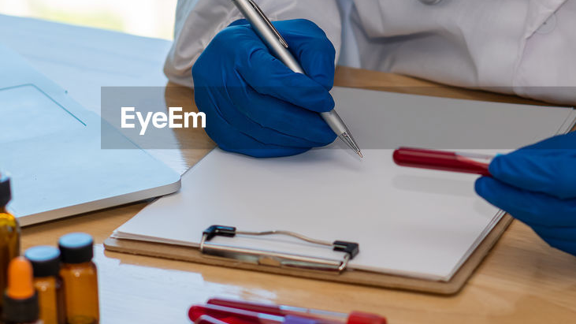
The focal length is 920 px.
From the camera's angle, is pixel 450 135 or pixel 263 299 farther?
pixel 450 135

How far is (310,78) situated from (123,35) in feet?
1.64

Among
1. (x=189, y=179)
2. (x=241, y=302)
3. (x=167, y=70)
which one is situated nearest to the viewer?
(x=241, y=302)

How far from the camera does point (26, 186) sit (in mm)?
883

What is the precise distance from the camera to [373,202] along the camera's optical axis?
2.88ft

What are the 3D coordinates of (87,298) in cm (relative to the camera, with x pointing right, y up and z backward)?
(-15, -10, -69)

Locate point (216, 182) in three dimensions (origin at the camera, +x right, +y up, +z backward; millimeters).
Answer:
(-72, -21, -933)

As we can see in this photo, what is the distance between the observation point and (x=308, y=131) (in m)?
0.97

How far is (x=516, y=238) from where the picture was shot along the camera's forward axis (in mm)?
854

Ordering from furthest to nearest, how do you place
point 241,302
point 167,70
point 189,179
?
point 167,70
point 189,179
point 241,302

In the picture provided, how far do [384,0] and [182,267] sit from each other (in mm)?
665

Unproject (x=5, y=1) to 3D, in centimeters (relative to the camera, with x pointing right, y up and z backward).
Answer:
(-112, 64, -360)

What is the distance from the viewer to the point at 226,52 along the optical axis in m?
1.05

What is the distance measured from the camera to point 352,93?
1173 millimetres

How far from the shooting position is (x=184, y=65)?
120cm

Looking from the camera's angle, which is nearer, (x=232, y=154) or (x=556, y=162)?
(x=556, y=162)

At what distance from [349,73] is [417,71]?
0.31ft

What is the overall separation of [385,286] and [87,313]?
0.24 m

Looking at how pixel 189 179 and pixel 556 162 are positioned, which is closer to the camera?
pixel 556 162

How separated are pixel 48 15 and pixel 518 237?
3.12 meters

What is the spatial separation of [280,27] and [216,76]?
105 millimetres

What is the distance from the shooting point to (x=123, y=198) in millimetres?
882

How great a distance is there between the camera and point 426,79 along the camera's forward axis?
1273 mm
